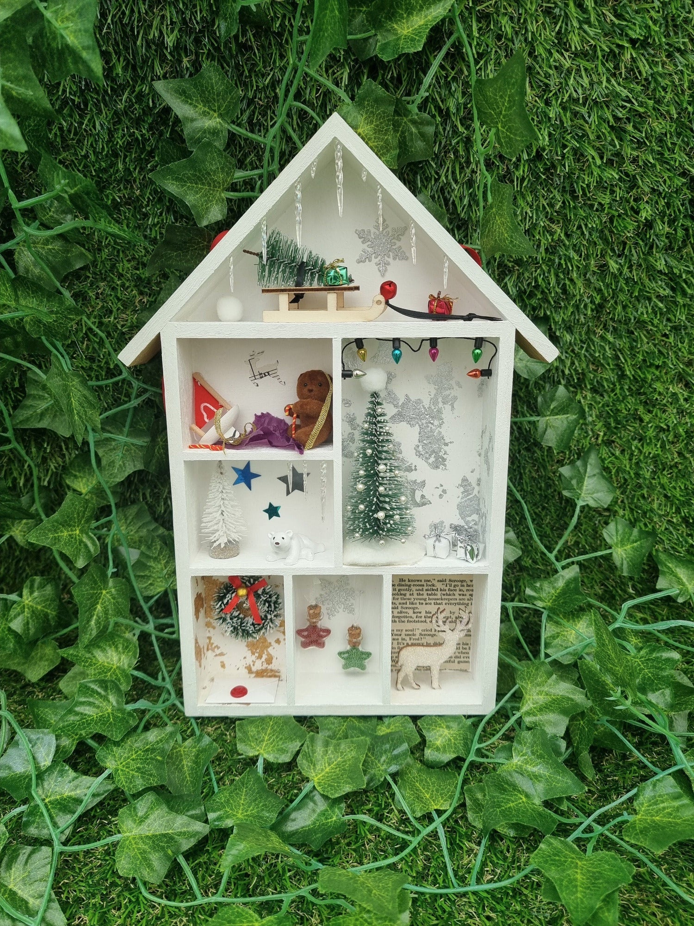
To pick up the brown teddy bear at <310, 407>, how wide is it across?
(a) 1.3 inches
(b) 0.8 inches
(c) 2.0 inches
Answer: b
Estimate how far from the lens the brown teddy bear at <310, 407> is.
(a) 3.9 inches
(b) 36.2 inches
(c) 17.2 inches
(d) 8.2 inches
Answer: c
the green wreath at <243, 610> broader than 2.7 inches
(a) No
(b) Yes
Answer: a
